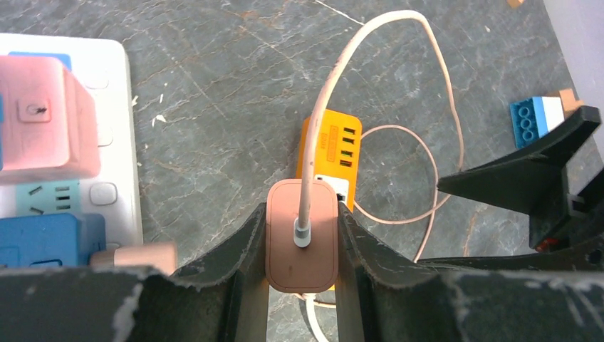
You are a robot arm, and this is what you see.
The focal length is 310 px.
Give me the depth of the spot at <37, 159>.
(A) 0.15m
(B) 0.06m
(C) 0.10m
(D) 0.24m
A
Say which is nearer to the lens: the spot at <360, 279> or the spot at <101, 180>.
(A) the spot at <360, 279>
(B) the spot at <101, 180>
A
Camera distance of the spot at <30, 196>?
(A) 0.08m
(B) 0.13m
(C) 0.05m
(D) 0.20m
D
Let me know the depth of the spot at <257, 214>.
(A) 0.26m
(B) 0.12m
B
